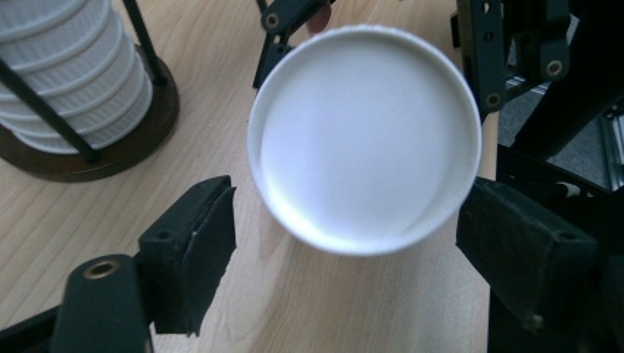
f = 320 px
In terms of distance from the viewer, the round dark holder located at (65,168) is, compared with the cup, farther.
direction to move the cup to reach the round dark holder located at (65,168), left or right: left
